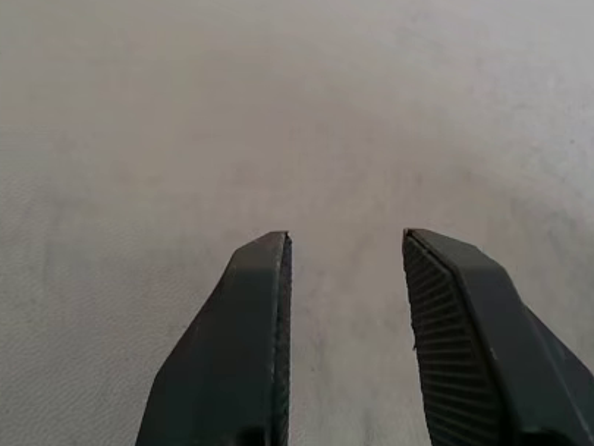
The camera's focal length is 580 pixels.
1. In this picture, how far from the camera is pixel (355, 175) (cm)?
Maybe 15 centimeters.
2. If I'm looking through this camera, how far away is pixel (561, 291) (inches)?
Estimated at 6 inches.
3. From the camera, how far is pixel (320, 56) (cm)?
17 centimeters or so.
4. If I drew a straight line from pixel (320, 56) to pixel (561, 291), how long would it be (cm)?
They're about 10 centimeters apart.
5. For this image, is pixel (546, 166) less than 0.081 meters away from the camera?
No
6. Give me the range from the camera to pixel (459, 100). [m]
0.19 meters, roughly.
